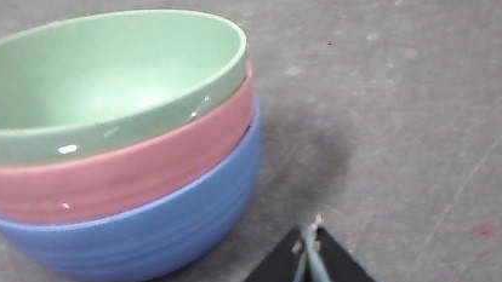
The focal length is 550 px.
closest to fingertips? the blue bowl located at (135, 245) / the green bowl located at (68, 90)
Answer: the blue bowl
